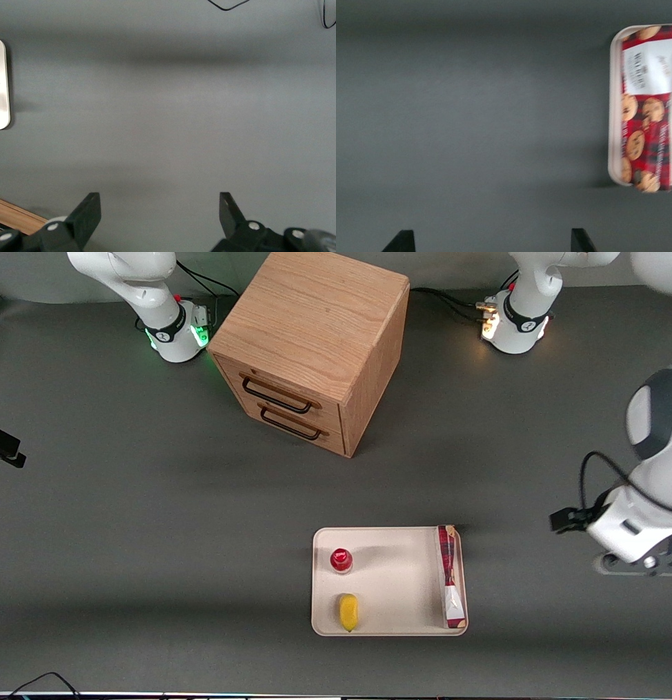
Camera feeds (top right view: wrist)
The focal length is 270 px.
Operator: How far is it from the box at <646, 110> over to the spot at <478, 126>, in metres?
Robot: 0.282
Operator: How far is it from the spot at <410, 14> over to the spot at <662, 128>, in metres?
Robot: 0.460
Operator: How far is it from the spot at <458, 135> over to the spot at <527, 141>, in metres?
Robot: 0.128
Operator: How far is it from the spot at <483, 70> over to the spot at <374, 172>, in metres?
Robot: 0.288
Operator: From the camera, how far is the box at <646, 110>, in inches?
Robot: 16.5
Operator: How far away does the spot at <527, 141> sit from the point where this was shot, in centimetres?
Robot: 48.0
